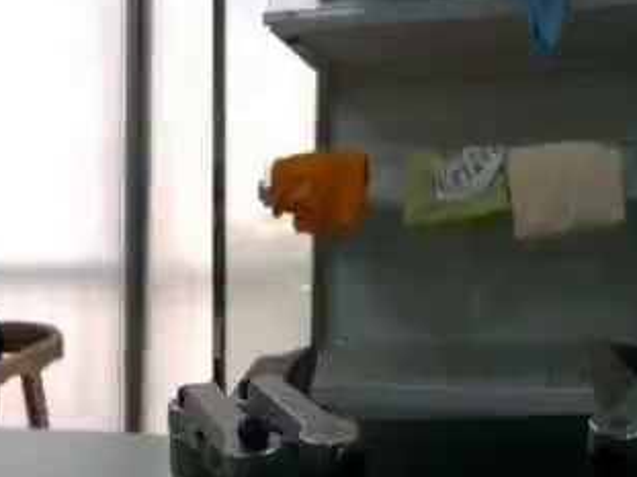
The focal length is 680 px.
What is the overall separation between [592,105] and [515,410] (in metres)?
0.737

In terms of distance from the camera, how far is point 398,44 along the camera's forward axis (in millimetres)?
1372

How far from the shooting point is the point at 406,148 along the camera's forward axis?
1610 mm

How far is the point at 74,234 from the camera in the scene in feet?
7.409

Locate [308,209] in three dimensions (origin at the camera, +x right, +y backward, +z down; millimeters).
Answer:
(-14, -1254, -53)

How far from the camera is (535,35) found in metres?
1.132

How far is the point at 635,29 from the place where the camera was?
121.8 centimetres

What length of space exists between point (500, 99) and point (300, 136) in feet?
1.546

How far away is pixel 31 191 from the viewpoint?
232.2 centimetres

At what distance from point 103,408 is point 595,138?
1.646m

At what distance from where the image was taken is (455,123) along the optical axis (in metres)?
1.568

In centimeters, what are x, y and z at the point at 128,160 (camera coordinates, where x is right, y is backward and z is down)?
(-56.0, -215.9, -23.6)

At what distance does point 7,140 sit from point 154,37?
2.019ft

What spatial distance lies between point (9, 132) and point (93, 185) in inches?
14.33

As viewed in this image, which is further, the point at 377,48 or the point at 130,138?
the point at 130,138

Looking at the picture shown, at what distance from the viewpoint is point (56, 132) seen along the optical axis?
228.5 centimetres

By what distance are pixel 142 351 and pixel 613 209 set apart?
1.516 m

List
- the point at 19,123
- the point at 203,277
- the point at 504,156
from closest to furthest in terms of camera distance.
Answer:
the point at 504,156 < the point at 203,277 < the point at 19,123

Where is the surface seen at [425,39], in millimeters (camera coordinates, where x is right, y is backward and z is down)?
(213, -1331, -397)

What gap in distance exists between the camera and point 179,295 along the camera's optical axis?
6.879 ft

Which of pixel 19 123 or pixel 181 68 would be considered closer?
pixel 181 68

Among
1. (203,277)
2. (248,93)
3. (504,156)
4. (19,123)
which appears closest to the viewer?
(504,156)
